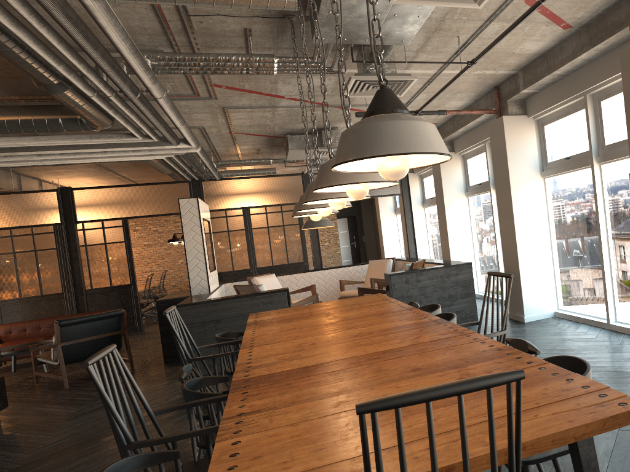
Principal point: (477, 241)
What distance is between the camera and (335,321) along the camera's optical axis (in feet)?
11.5

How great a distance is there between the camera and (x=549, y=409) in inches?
58.4

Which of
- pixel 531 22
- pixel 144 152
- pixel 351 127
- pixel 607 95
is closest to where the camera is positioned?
pixel 351 127

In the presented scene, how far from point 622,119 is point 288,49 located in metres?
3.30

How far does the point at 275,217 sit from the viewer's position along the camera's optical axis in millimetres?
10940

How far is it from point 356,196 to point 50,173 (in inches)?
394

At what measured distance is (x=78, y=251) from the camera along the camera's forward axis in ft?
28.6

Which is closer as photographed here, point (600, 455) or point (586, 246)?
point (600, 455)

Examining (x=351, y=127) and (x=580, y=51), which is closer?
(x=351, y=127)

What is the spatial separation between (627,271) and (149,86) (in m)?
4.67

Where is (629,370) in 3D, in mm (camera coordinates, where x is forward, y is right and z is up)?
(4217, 1254, -1065)

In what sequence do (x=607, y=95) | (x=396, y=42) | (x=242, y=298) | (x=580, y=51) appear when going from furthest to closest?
(x=242, y=298) > (x=607, y=95) > (x=580, y=51) > (x=396, y=42)

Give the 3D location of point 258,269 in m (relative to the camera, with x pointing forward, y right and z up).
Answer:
(10.78, -4.60, -0.60)

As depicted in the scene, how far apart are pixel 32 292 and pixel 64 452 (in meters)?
7.54

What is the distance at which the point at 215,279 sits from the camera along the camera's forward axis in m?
7.57

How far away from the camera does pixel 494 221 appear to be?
8.22 meters

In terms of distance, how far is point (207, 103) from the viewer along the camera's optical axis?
599cm

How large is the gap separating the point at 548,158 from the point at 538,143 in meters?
0.25

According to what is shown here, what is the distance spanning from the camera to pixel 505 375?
3.54ft

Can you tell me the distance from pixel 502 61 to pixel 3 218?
8.64m

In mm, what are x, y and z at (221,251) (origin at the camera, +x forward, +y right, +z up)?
(10546, -5265, -204)

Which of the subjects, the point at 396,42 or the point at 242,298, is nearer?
the point at 396,42

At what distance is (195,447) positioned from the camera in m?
2.21
